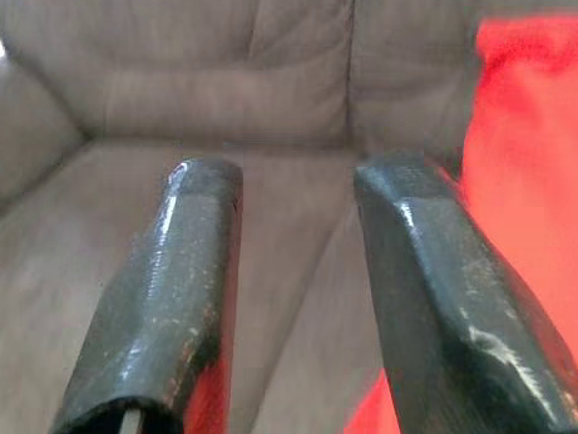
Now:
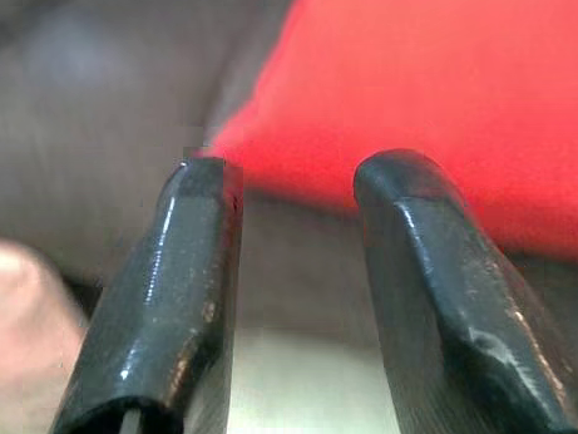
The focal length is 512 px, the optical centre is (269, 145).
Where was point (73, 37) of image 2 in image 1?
[79, 242]
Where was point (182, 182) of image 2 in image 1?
on the gripper
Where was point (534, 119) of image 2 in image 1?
out of view
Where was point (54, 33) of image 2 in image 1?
[57, 228]
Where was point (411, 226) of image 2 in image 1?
on the gripper
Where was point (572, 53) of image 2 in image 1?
out of view
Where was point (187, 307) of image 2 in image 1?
on the gripper
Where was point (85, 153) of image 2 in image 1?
out of view
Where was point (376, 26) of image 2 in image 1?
out of view
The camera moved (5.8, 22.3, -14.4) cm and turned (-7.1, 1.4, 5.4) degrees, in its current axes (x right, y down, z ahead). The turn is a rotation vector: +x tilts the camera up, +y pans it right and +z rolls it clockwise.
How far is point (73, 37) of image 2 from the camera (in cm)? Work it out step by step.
In image 1: (79, 242)
Lens distortion: small
Without the rotation = (79, 242) rotated by (7.1, -1.4, -5.4) degrees = (75, 196)
Shift in y = 196 - 37 = 159 px
Pixels from centre = 196 - 145 = 51 px
Depth = (focal length * move down - pixels from centre * move ahead) / shift = (512 * 22.3 - 51 * (-14.4)) / 159 = (11417.6 - (-734.4)) / 159 = 12152 / 159 = 76.4 cm
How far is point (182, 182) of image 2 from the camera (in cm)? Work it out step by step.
In image 1: it moves with the camera, so can't triangulate
Depth ~ 8.1 cm
